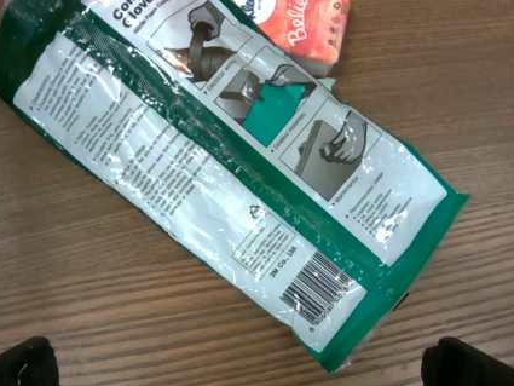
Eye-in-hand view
**Question:** If your eyes travel up the frame, which of the barcode at pixel (319, 286) or the package at pixel (309, 205) is the final one they meet?
**Answer:** the package

**Question:** If the robot must leave behind whichever item appears nearer the top of the photo, which of the package at pixel (309, 205) or the barcode at pixel (319, 286) does it take?
**Answer:** the barcode

